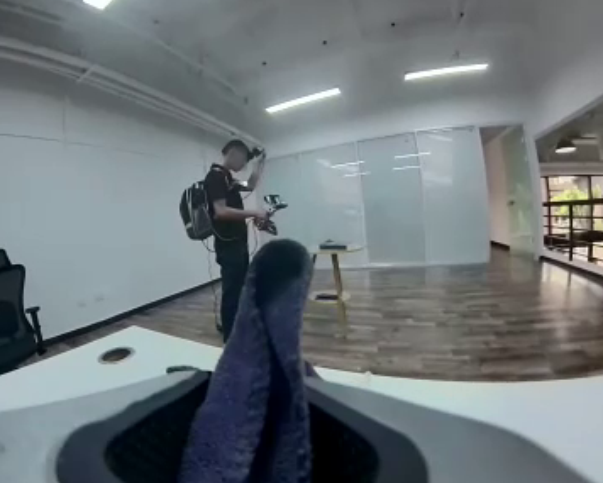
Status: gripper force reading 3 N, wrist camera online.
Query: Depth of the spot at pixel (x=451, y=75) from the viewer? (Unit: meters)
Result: 3.7 m
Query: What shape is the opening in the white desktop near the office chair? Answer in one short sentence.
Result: The opening is round.
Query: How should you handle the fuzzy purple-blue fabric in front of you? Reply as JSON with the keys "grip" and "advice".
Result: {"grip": "gentle pinch", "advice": "Grasp a fold of the soft fabric and lift slowly so it does not snag."}
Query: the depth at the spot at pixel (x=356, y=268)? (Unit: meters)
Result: 4.4 m
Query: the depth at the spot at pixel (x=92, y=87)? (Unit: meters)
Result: 2.0 m
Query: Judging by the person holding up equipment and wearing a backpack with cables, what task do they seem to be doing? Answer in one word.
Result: Recording
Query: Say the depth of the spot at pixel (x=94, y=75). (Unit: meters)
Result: 1.7 m
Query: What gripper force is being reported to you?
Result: 3 N
